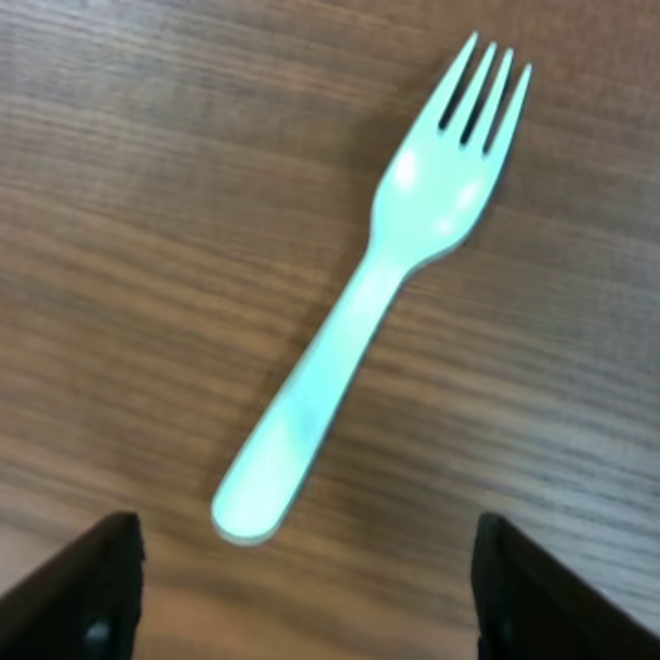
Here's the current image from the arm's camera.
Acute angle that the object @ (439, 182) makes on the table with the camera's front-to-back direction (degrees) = 31
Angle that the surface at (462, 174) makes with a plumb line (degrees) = 88
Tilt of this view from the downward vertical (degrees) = 23
